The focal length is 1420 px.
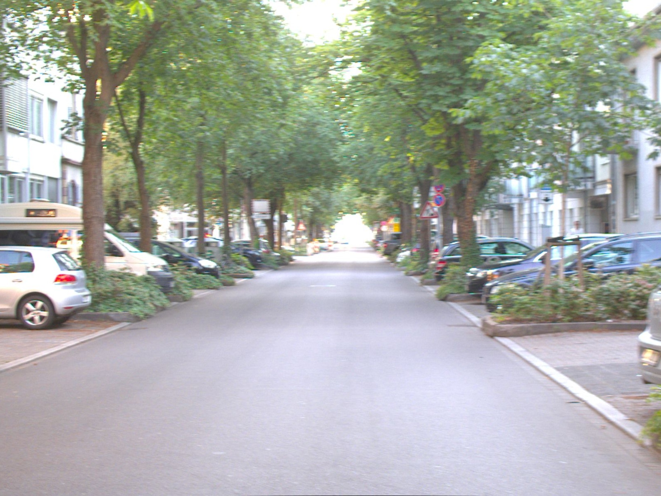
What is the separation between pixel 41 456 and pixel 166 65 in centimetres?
2371

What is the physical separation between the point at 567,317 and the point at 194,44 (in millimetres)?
14231

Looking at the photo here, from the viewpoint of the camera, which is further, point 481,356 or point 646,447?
point 481,356

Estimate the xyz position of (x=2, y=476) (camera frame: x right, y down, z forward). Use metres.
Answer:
(-2.16, 1.50, 9.37)

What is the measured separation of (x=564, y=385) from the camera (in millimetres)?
15172

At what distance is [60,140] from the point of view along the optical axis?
2023 inches

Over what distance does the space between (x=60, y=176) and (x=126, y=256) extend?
60.4ft

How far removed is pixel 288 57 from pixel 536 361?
23.4 meters

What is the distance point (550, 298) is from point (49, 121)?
102 ft

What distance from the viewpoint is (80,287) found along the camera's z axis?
83.6 feet

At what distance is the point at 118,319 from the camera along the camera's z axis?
27.7 metres

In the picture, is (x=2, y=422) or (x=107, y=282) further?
(x=107, y=282)

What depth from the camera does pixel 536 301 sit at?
22.2 m

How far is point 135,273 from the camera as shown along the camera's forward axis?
3094 cm

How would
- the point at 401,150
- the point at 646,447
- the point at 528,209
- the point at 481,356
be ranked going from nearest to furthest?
the point at 646,447
the point at 481,356
the point at 401,150
the point at 528,209

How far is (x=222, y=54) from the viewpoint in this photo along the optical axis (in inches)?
1333

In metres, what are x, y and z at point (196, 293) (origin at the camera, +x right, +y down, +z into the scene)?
(-3.44, 1.15, 36.19)

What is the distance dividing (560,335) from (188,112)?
834 inches

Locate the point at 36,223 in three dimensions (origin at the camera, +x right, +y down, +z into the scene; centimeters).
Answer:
(-699, -58, 3384)

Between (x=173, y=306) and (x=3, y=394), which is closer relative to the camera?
(x=3, y=394)

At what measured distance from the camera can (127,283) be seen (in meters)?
28.7

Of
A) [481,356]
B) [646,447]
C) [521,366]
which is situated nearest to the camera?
[646,447]

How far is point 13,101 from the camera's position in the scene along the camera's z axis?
3996 centimetres
